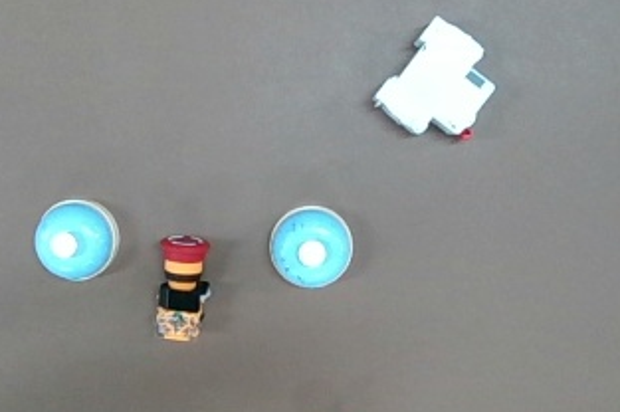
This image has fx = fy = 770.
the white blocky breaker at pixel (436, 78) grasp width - 6 centimetres
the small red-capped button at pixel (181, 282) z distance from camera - 59 centimetres
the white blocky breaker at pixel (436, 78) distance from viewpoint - 55 centimetres
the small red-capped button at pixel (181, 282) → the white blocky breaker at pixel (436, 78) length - 24 centimetres
